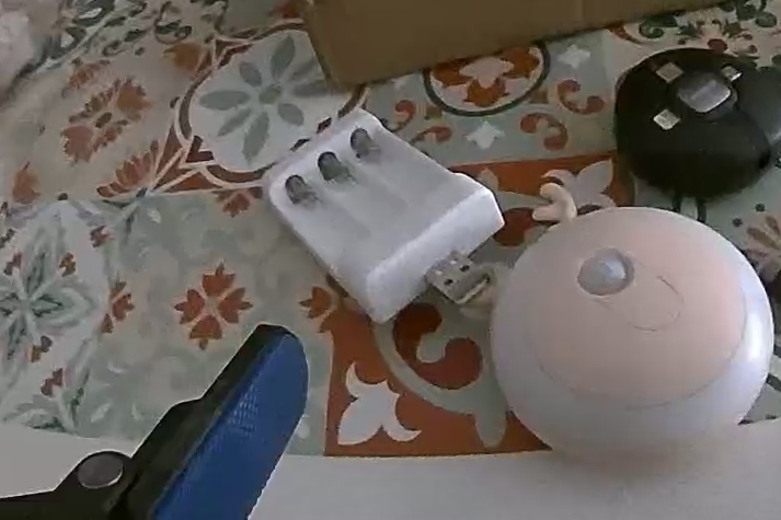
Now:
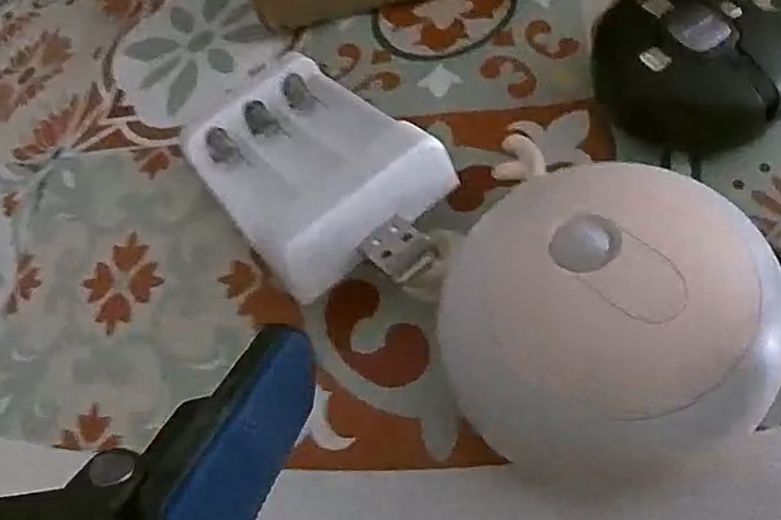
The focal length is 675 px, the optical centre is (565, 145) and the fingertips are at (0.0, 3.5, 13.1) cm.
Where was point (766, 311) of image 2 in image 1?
[750, 327]
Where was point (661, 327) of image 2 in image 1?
[664, 339]
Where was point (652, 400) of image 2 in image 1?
[656, 397]
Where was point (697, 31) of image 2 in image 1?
[701, 95]
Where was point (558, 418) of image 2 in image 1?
[583, 412]
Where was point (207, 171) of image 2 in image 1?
[288, 212]
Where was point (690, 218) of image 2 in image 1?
[691, 253]
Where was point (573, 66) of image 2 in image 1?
[599, 121]
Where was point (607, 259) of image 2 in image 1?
[623, 285]
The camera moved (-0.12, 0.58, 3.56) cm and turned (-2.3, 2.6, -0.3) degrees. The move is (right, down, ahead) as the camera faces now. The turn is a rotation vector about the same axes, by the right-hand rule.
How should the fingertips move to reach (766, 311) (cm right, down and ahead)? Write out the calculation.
In image 1: (750, 327)
Lens distortion: small
With the camera's turn undone = (750, 327) rotated by (2.3, -2.6, 0.3) degrees = (715, 297)
Disparity in x = 715 - 766 = -51 px
Pixels from centre = 715 - 565 = 150 px
Depth = (focal length × move right - pixels from centre × move ahead) / disparity = (675 × (-0.12) - 150 × 3.56) / (-51) = (-81 - 534) / (-51) = -615 / (-51) = 12.1 cm
Right of the camera ≈ 3.8 cm
Down from the camera ≈ 3.1 cm
From the fingertips = (right, down, depth) - fingertips = (3.8, 3.1, 12.1) - (0.0, 3.5, 13.1) = (3.8, -0.4, -1.0) cm
If I closed now, would that point be between the fingertips? maybe
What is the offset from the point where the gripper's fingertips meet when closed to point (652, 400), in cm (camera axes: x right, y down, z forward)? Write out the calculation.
In image 1: (656, 397)
Lens distortion: too large to triangulate
Estimated depth ≈ 11.4 cm
Right of the camera ≈ 1.6 cm
Down from the camera ≈ 4.6 cm
From the fingertips = (right, down, depth) - fingertips = (1.6, 4.6, 11.4) - (0.0, 3.5, 13.1) = (1.6, 1.1, -1.7) cm
If I closed now, would that point be between the fingertips? yes
